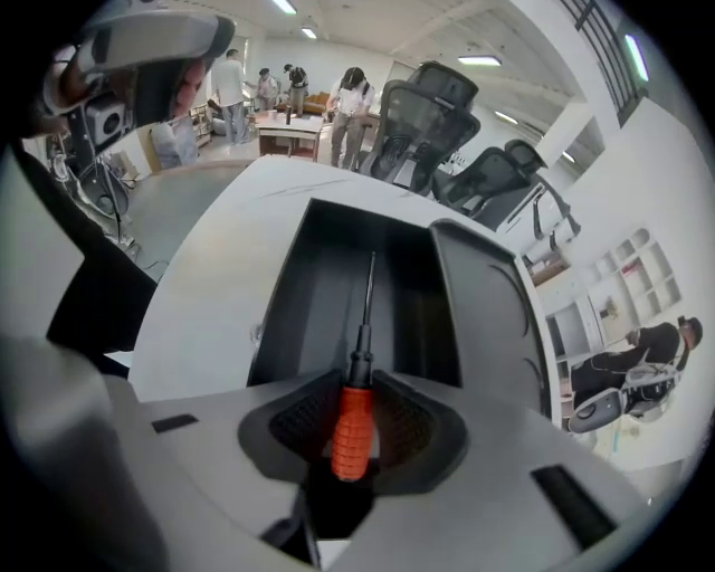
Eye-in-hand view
What's the camera's distance to the open black drawer near (x=334, y=293)?
=> The camera is 0.167 metres from the open black drawer near (x=334, y=293).
What's the camera's distance to point (x=246, y=292)?
=> The camera is 0.145 metres from point (x=246, y=292).
What's the camera's distance to point (x=298, y=304)?
=> The camera is 0.149 metres from point (x=298, y=304).
What's the camera's distance to the screwdriver near (x=350, y=428)?
=> The camera is 0.087 metres from the screwdriver near (x=350, y=428).
What's the camera's distance to point (x=502, y=203)?
=> The camera is 1.437 metres from point (x=502, y=203).
What's the camera's distance to point (x=322, y=315)?
=> The camera is 0.154 metres from point (x=322, y=315).
Let me check the distance from the open black drawer near (x=334, y=293) to the screwdriver near (x=350, y=428).
=> 0.117 metres
In terms of distance to the camera, which is greater: point (x=483, y=312) or point (x=382, y=296)?
=> Point (x=382, y=296), I'd say.
